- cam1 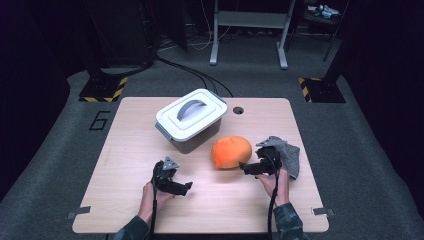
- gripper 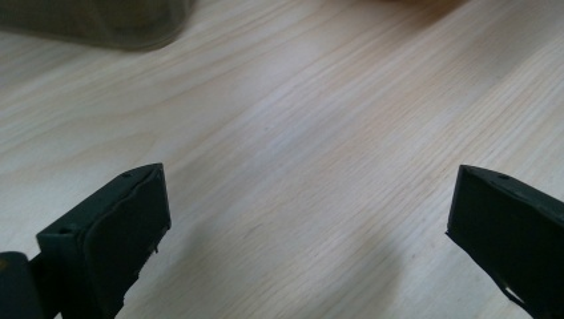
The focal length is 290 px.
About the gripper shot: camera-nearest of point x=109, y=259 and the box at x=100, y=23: point x=109, y=259
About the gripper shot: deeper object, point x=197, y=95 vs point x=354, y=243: point x=197, y=95
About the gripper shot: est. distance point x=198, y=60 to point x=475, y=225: 135 mm
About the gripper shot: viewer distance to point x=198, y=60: 146 mm
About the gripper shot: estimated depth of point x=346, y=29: 163 mm
